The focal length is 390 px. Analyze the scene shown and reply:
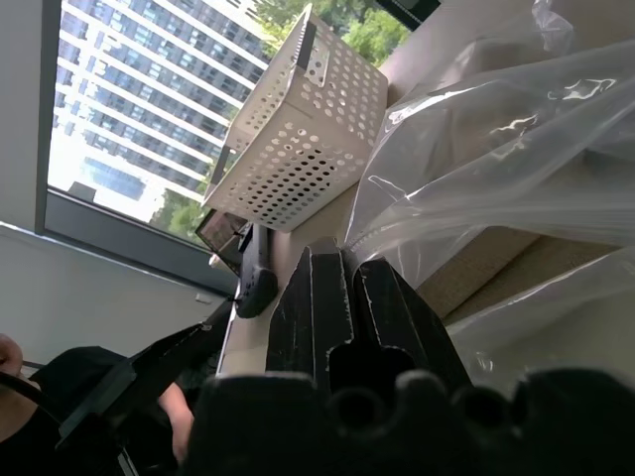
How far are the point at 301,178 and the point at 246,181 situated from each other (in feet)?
0.220

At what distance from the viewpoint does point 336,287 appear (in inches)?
2.92

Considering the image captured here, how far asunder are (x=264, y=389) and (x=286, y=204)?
0.464m

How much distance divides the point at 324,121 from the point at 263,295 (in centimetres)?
24.9

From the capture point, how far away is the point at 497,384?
19.2 centimetres

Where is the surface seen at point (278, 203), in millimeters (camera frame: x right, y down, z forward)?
(-46, -46, 516)

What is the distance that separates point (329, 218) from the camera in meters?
0.485

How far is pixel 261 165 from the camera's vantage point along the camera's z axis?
44.7 centimetres

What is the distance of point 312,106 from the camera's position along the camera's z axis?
1.233 ft

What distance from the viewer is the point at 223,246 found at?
2.651 ft

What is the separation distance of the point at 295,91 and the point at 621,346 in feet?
1.022

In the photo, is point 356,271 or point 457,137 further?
point 457,137

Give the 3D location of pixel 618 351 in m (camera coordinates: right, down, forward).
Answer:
(0.120, 0.045, 0.154)

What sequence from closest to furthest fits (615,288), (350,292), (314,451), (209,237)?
(314,451)
(350,292)
(615,288)
(209,237)

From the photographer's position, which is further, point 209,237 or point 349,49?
point 209,237

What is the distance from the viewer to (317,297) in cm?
7.2

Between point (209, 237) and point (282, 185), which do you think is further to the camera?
point (209, 237)

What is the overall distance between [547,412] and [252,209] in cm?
49.7

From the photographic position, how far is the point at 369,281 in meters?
0.077

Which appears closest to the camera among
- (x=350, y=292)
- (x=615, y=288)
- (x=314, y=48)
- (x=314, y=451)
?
(x=314, y=451)

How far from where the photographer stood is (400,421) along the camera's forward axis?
0.173ft

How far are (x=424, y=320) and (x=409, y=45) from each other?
19.72 inches

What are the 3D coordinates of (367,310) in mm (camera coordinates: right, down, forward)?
(10, 13, 71)
